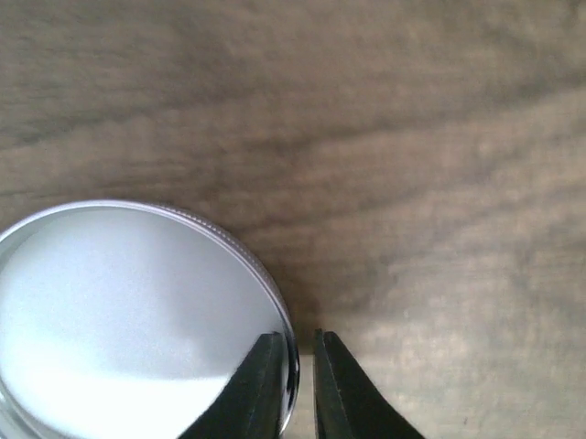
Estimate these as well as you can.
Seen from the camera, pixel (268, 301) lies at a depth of 9.3 cm.
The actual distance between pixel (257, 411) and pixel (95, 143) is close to 7.2 cm.
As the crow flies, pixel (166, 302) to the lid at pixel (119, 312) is 1.3 cm.
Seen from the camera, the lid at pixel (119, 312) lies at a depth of 9.5 cm.
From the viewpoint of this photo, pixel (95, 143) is 8.8 cm away.
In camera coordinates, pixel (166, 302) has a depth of 9.3 cm.
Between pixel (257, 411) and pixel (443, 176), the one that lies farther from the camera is pixel (443, 176).
